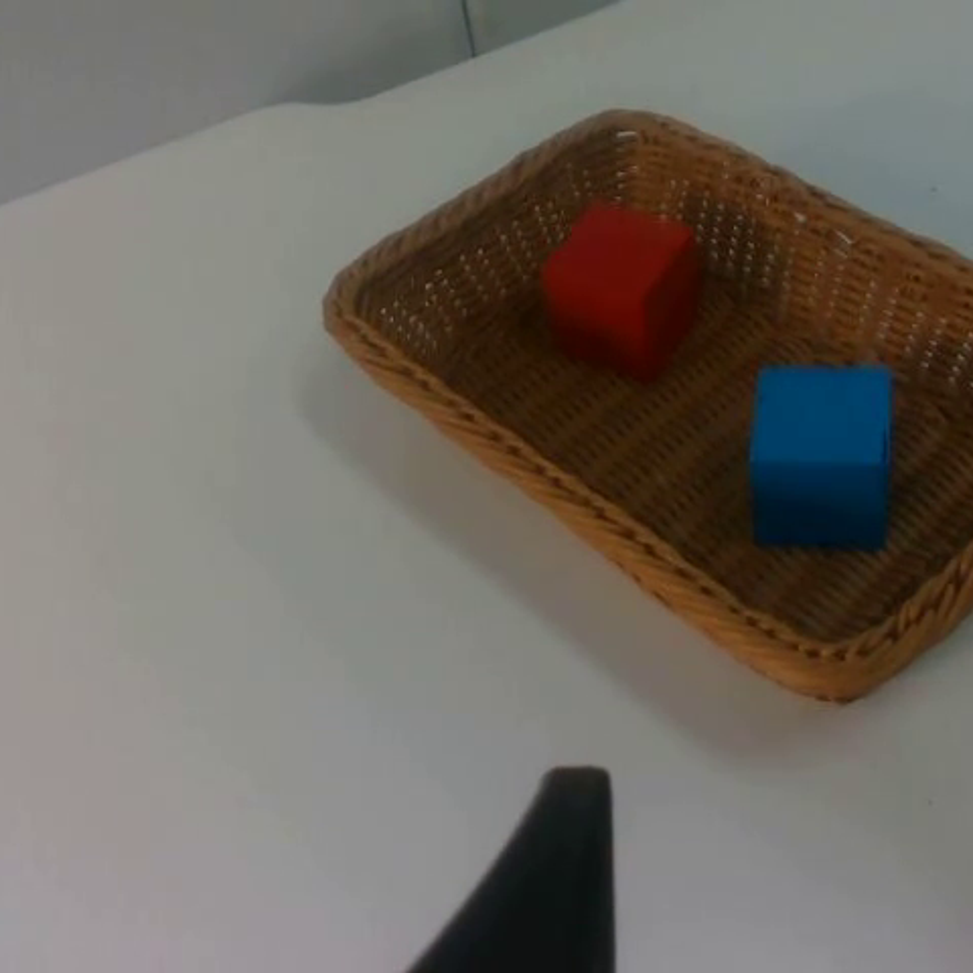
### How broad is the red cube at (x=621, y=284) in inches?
about 2.8 inches

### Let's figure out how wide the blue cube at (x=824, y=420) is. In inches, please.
about 1.9 inches

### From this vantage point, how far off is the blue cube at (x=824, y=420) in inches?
about 18.0 inches

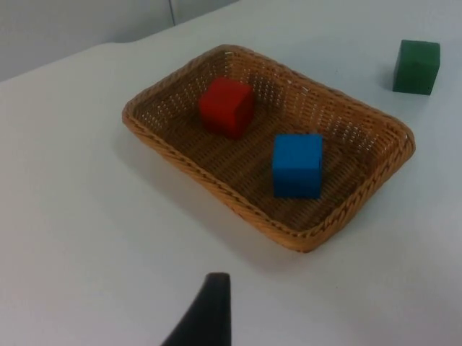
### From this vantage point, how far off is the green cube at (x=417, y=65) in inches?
about 22.2 inches

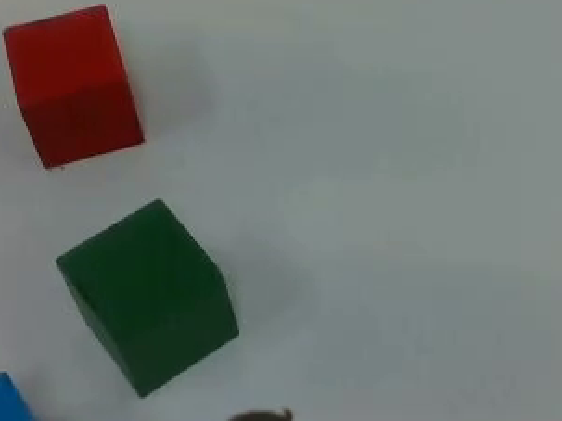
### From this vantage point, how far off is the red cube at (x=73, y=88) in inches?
about 19.7 inches

